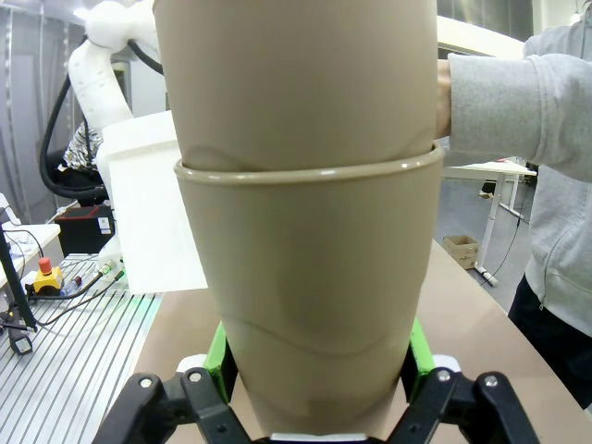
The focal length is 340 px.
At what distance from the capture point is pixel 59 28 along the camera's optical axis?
9.603ft

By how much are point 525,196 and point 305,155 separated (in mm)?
5433

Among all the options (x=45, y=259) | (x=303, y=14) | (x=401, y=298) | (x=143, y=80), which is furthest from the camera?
(x=143, y=80)

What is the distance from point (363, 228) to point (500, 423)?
2.56 inches

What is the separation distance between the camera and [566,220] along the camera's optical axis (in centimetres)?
44.3

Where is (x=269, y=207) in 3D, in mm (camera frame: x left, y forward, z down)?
(5, 64, -5)

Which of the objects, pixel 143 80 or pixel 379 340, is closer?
pixel 379 340

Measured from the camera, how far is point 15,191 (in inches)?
107.53

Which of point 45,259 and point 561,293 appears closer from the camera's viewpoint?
point 561,293

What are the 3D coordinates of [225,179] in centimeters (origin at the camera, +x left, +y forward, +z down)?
(1.4, 6.4, -1.1)

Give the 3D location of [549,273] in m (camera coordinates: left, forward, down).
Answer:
(-0.473, 0.493, 0.071)

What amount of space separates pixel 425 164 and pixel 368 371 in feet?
0.20

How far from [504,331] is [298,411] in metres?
0.51

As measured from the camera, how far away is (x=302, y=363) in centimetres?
8.7

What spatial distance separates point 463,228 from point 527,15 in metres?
5.30

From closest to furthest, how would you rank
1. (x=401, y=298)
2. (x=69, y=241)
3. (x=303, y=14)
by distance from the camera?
(x=303, y=14)
(x=401, y=298)
(x=69, y=241)

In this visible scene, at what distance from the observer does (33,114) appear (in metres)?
2.89

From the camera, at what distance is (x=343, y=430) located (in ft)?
0.34

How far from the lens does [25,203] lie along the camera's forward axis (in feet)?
9.66

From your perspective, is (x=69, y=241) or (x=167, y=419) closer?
(x=167, y=419)

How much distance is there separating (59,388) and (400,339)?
682 mm

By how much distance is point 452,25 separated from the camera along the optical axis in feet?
15.94

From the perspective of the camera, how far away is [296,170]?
2.46 inches
